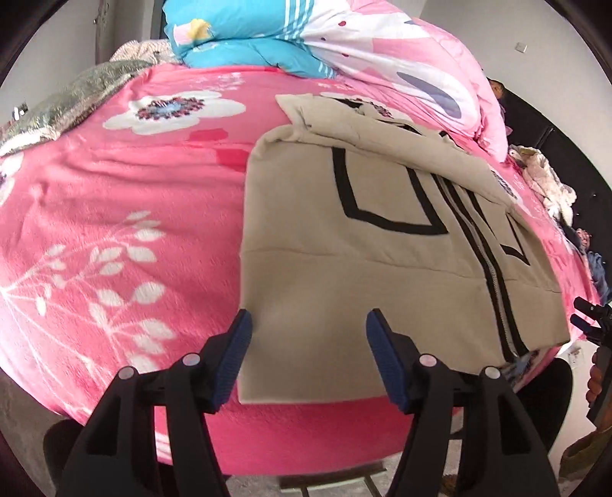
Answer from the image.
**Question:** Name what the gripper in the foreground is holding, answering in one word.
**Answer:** Nothing

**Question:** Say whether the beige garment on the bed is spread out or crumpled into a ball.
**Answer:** Spread out

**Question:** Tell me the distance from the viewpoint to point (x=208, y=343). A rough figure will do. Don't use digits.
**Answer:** eighty-four millimetres

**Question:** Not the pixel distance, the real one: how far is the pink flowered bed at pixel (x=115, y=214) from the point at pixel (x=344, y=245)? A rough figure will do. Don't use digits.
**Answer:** one hundred eighty-nine millimetres

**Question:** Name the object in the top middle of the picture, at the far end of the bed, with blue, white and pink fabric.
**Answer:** It is colourful bedding, bunched up in a pile.

